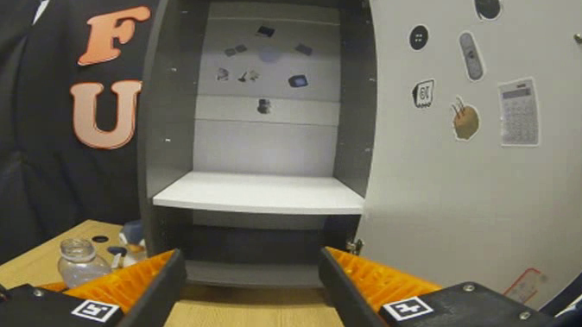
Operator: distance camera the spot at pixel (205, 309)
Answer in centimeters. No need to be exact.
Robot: 49 centimeters
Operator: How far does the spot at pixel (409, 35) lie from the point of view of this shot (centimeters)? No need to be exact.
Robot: 32 centimeters
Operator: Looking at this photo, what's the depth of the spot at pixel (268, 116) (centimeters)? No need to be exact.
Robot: 78 centimeters
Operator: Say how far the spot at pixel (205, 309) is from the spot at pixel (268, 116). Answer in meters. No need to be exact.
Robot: 0.60 meters
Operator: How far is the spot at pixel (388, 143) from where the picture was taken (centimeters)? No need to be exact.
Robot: 41 centimeters
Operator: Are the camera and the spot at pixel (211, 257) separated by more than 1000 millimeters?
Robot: no
